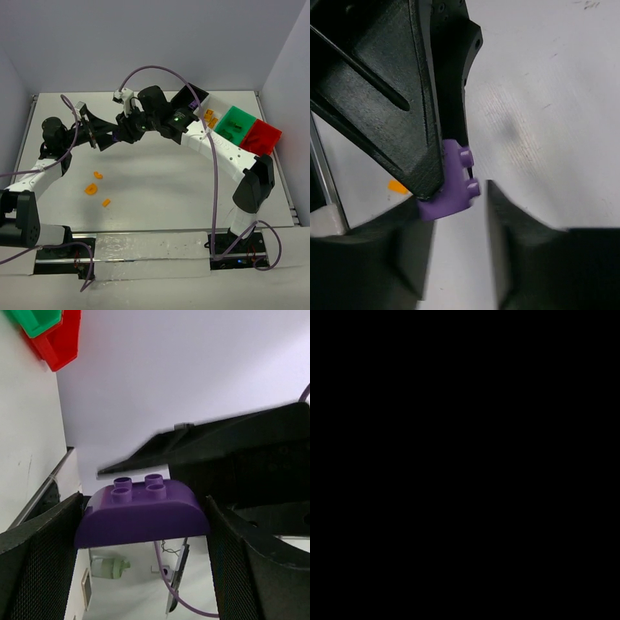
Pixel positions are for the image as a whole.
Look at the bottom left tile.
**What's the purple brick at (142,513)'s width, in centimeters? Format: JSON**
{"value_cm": 3.1}

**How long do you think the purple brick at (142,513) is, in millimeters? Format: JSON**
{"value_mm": 52}

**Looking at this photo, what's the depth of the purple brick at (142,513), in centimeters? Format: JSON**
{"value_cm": 12.7}

